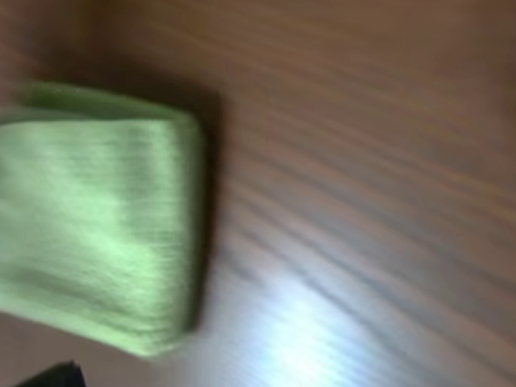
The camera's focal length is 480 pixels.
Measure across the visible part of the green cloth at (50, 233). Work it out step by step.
Real size ≈ 13.8 cm
Endpoints: (32, 320), (82, 89)
Apparent size = √((82 - 32)² + (320 - 89)²) = 236 px
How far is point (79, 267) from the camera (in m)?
0.260
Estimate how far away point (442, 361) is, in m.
0.212
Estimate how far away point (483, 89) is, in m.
0.191
